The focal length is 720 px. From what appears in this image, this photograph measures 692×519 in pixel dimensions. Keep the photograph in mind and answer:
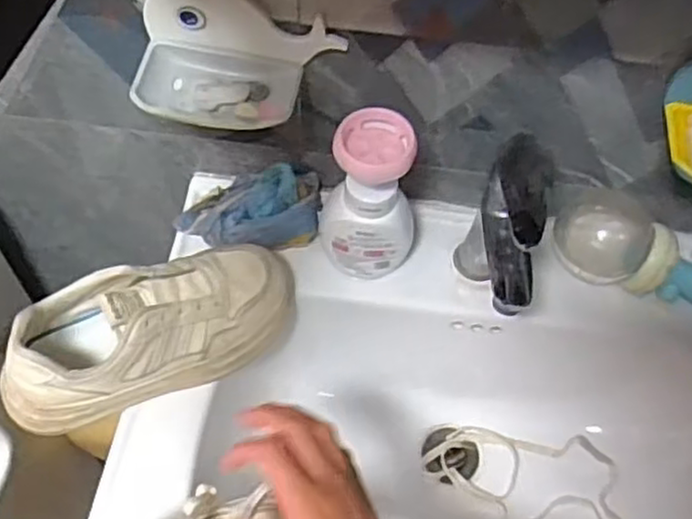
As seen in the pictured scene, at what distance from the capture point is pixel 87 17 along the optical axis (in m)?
0.579

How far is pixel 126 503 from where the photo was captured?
552 mm

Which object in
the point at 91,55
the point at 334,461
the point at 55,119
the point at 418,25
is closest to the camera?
the point at 334,461

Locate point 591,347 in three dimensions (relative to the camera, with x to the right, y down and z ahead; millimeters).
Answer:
(243, 87, 711)

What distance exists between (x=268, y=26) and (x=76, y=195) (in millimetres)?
329

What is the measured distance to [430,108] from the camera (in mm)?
615

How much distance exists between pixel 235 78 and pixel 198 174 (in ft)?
0.489

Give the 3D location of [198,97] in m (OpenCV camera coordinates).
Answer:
(-0.119, -0.130, 0.575)

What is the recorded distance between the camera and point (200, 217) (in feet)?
2.195

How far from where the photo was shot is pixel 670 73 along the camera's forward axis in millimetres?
560

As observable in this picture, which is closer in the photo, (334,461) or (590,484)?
(334,461)

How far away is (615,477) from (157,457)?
42.9 centimetres

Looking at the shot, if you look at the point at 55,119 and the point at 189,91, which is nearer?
the point at 189,91

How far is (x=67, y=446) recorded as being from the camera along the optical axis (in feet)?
3.268

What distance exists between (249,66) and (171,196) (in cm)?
22.0

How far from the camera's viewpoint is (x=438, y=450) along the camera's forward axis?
0.729 m

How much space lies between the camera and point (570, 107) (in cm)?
60.1

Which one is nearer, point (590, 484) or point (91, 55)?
point (91, 55)

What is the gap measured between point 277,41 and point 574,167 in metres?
0.291

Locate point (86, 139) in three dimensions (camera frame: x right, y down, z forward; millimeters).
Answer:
(-255, -118, 704)

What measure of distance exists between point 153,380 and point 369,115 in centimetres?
27.0

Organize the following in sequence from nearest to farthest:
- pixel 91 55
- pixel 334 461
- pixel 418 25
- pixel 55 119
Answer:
pixel 334 461 < pixel 418 25 < pixel 91 55 < pixel 55 119

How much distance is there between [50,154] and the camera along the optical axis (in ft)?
2.405
